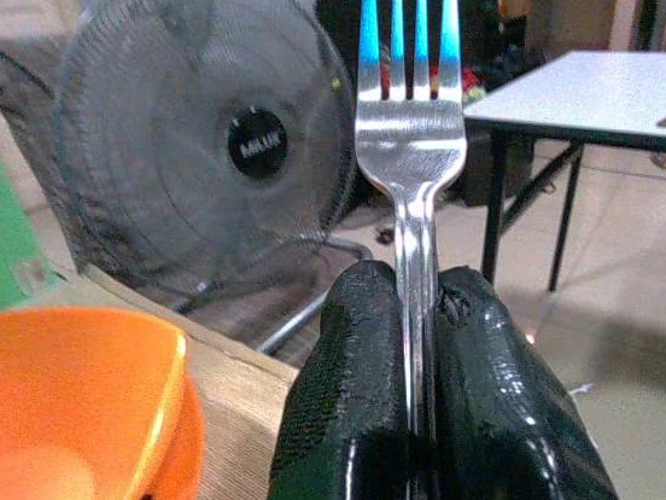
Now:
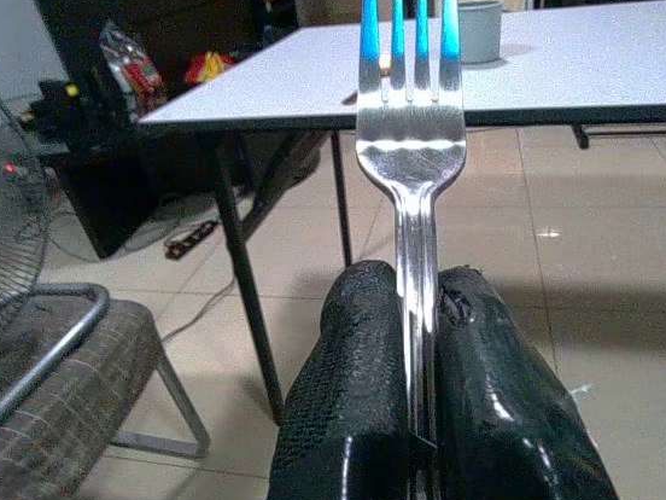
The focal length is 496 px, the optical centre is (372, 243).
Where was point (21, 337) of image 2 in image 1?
[310, 272]
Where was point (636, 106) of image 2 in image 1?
out of view
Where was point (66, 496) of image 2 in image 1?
hidden
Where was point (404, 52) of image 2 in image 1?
moved
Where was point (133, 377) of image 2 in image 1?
hidden
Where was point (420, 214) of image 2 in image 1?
moved
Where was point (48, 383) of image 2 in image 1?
hidden
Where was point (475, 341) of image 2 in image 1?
on the gripper
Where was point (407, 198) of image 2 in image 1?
moved
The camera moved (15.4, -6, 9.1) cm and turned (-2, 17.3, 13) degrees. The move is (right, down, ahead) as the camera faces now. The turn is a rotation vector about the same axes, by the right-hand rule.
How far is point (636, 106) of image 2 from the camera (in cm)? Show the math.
Same point in image 1: out of view, so can't triangulate
Depth ≈ 52.3 cm
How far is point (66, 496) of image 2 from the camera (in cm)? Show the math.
Same point in image 1: hidden, so can't triangulate
Depth ≈ 66.0 cm
